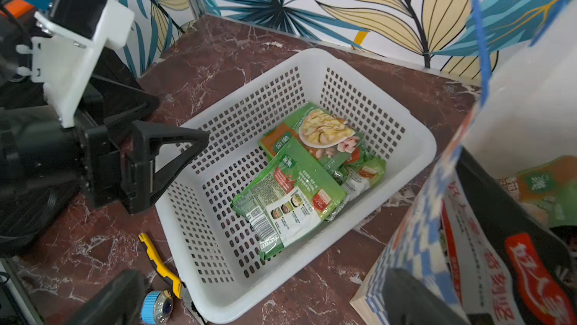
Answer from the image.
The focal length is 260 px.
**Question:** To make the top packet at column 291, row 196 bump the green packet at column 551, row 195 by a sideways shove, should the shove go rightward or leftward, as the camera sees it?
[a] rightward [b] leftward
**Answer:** [a] rightward

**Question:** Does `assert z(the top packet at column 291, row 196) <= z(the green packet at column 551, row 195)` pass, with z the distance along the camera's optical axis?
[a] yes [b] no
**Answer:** [b] no

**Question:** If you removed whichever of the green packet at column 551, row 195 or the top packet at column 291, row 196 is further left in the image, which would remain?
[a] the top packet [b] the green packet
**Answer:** [b] the green packet

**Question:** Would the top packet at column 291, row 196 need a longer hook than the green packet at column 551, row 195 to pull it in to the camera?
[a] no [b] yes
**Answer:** [b] yes

